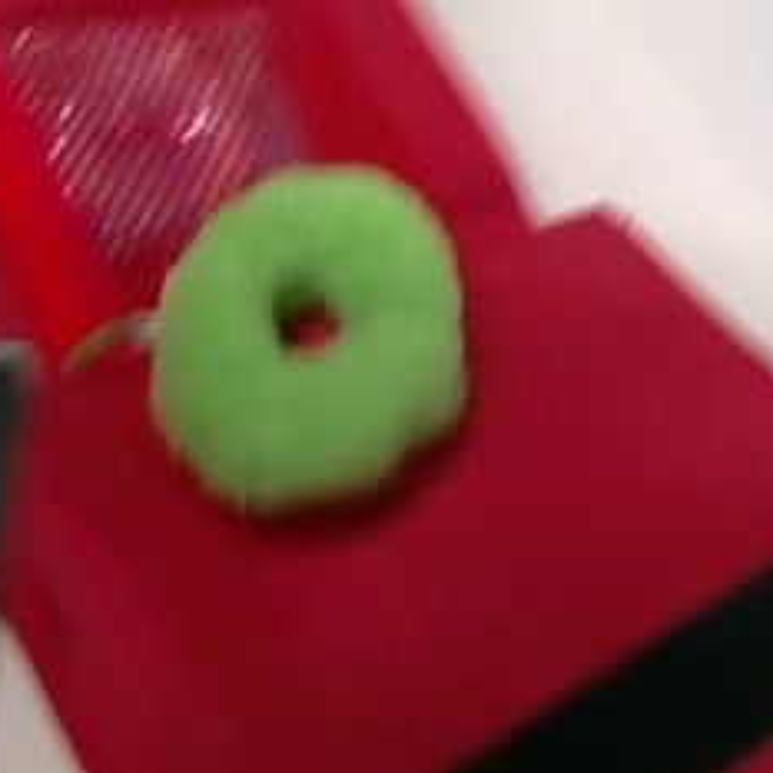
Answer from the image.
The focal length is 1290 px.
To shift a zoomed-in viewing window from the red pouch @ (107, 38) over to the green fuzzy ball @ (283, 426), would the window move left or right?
right
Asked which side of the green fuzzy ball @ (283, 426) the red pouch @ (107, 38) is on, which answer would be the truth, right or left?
left
